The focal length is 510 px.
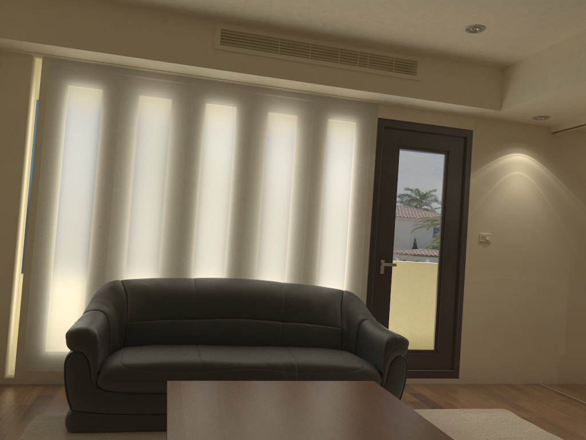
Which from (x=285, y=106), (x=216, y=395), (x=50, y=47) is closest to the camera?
(x=216, y=395)

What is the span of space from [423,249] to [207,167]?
86.4 inches

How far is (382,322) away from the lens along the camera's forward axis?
4743mm

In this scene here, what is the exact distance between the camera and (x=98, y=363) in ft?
10.3

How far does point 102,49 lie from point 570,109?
3.98 m

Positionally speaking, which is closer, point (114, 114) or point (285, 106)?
point (114, 114)

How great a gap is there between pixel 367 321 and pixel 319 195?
3.96 ft

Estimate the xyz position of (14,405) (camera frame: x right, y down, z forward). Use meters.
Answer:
(-1.92, 1.28, 3.51)

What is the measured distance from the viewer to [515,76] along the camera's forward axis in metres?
4.55

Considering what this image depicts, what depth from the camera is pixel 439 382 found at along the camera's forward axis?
15.9ft

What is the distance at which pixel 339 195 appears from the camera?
4.62 m

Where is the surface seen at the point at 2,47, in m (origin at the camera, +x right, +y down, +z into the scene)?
(-2.25, -1.33, 3.92)

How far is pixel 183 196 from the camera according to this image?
4288mm

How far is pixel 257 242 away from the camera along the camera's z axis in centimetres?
443

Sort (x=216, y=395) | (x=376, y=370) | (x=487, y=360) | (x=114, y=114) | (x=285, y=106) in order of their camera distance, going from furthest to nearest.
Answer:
(x=487, y=360)
(x=285, y=106)
(x=114, y=114)
(x=376, y=370)
(x=216, y=395)

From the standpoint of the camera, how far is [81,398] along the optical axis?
3108 millimetres

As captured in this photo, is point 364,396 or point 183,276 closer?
point 364,396

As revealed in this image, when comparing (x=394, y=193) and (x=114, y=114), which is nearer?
(x=114, y=114)

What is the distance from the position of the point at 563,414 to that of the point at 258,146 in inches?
133

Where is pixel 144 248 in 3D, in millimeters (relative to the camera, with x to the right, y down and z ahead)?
(-1230, 239, 4204)

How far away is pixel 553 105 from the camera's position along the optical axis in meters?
4.44

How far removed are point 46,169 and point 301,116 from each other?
217 centimetres

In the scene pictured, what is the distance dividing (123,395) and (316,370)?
4.11ft
